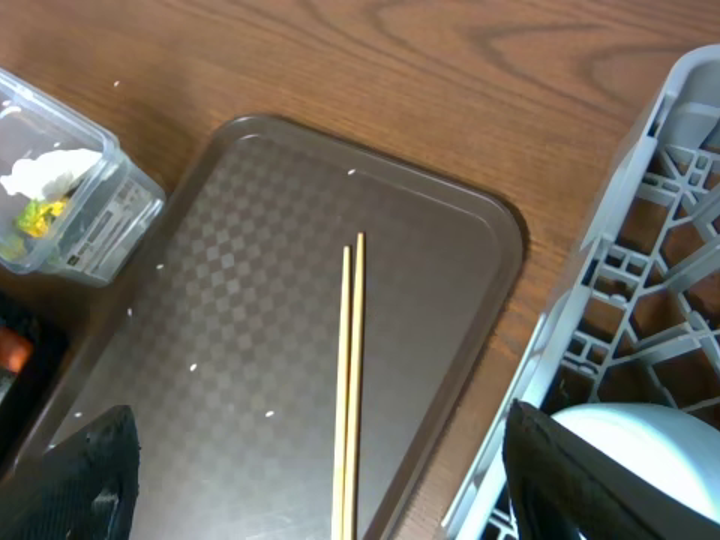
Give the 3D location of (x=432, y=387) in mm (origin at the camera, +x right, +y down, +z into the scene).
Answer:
(52, 85, 357)

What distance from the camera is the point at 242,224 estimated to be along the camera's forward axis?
431 millimetres

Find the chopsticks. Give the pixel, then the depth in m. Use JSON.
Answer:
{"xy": [351, 375], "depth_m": 0.370}

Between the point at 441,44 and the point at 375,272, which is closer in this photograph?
the point at 375,272

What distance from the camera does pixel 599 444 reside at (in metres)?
0.25

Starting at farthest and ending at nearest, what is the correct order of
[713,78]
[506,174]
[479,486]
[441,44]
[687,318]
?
[441,44] → [506,174] → [687,318] → [713,78] → [479,486]

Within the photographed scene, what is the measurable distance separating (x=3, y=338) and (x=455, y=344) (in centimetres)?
39.2

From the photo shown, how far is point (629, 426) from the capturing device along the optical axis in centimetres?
24.0

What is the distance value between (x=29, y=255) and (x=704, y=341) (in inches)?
18.60

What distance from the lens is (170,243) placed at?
0.44 meters

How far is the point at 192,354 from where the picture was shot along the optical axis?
1.325 ft

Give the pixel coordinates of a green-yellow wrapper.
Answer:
(36, 221)

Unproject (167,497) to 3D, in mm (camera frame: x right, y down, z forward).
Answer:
(-152, 179, 373)

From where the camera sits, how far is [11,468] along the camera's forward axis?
401mm

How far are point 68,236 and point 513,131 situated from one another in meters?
0.37

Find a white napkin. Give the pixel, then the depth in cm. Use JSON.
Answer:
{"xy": [45, 173], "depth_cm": 46.7}

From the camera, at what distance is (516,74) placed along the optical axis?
42.3cm

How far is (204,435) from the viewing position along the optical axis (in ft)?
1.25

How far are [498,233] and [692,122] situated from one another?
0.458 feet

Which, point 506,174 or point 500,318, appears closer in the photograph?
point 500,318
